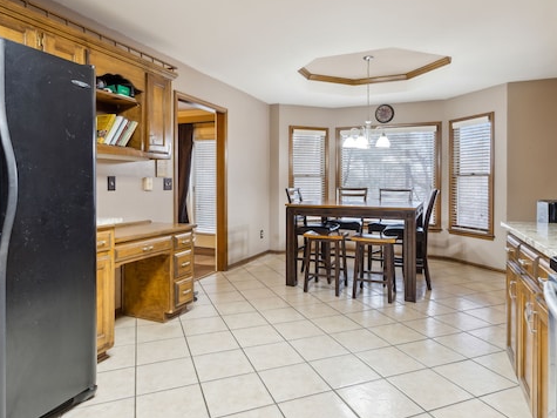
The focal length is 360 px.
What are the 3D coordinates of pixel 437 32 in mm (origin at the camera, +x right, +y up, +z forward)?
(1409, 1559, 3104)

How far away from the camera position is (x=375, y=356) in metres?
2.49

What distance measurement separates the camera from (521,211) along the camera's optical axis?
4576 mm

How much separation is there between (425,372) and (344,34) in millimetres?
2756

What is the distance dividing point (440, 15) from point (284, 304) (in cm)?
288

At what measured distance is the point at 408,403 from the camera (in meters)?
1.96

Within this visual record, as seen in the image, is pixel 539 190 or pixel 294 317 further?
pixel 539 190

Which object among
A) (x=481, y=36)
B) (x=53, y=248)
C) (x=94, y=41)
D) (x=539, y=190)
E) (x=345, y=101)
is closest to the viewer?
(x=53, y=248)

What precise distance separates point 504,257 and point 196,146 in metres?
4.93

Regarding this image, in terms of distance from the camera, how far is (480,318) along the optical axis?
3.18 meters

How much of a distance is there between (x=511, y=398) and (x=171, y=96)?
340 centimetres

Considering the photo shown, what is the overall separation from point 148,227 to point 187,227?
33 centimetres

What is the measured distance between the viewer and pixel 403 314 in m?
3.32

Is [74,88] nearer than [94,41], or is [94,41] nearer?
[74,88]

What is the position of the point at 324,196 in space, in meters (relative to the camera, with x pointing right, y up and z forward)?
(0.79, 0.22, 6.12)

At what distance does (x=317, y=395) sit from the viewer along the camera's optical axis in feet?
6.69

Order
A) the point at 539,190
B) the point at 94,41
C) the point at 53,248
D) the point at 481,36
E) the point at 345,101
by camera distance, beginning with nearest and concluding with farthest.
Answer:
the point at 53,248 → the point at 94,41 → the point at 481,36 → the point at 539,190 → the point at 345,101

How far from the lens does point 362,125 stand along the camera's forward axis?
19.4 feet

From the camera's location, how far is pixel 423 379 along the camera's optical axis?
219 centimetres

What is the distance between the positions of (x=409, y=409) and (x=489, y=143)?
4122 millimetres

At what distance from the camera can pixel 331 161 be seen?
6103mm

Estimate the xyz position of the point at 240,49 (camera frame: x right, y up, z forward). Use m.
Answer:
(-0.37, 1.59, 3.56)

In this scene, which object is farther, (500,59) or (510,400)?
(500,59)
